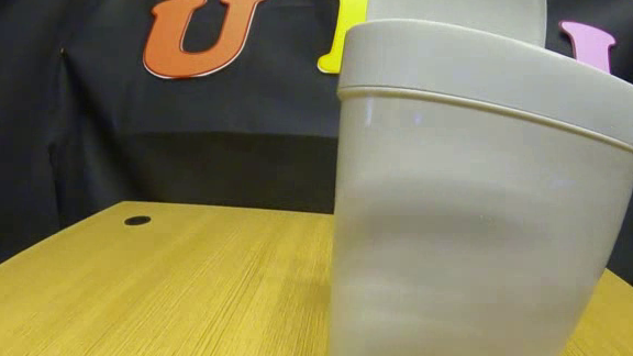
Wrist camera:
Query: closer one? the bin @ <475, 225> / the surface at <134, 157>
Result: The bin @ <475, 225>
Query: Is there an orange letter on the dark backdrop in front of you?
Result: Yes, there is.
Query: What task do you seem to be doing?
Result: Possibly approaching or handling a container; it's not clear.
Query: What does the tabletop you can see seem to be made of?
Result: It seems to be made of wood or a wood-look laminate.
